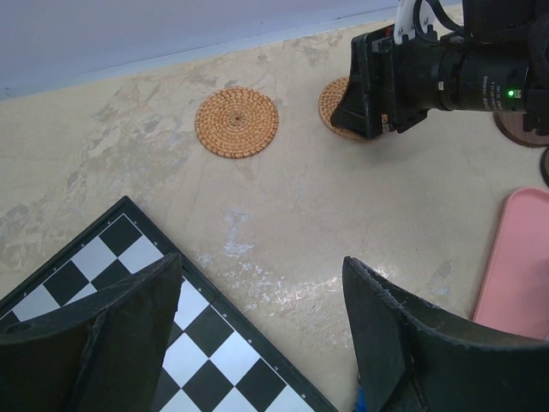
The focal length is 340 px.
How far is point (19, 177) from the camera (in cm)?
40.8
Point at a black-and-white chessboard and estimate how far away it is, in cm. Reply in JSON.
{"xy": [221, 366], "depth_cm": 31.8}
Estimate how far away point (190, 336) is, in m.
0.327
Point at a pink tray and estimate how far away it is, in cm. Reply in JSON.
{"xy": [513, 299], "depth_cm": 36.0}
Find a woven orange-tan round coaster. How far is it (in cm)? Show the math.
Location: (237, 119)
Edge pixels: (196, 122), (278, 122)
Span in pixels = 278 - 196 = 82 px
True span ≈ 10.6 cm
Distance from the camera = focal length * true span / span in pixels = 340 * 10.6 / 82 = 44.0 cm
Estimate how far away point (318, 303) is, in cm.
36.0
